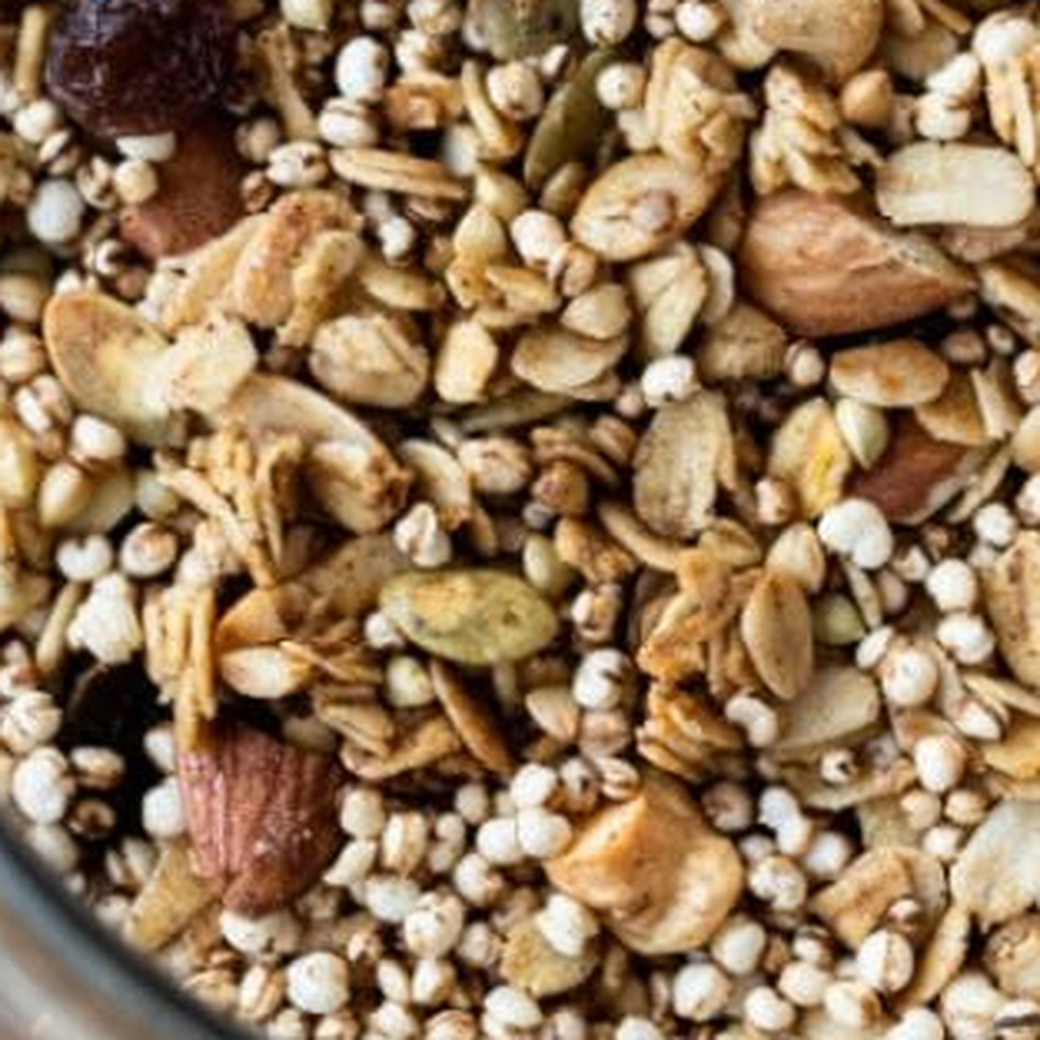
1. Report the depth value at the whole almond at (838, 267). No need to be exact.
approx. 0.39 metres
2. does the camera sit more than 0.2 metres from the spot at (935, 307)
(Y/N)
Y
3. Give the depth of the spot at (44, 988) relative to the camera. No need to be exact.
approx. 0.38 metres
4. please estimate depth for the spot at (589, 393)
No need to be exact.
approx. 0.39 metres
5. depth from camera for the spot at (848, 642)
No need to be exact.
approx. 0.39 metres
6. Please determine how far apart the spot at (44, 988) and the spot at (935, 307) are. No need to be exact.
approx. 0.07 metres
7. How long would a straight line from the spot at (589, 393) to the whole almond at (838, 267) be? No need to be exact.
approx. 0.02 metres
